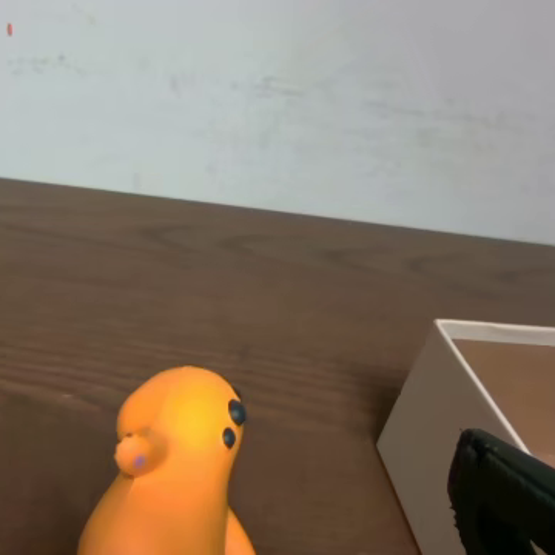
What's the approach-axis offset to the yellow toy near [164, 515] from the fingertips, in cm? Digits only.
6.1

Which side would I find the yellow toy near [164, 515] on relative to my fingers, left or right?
left

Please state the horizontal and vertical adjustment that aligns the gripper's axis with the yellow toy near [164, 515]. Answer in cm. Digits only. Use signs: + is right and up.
(-1.6, -9.4)

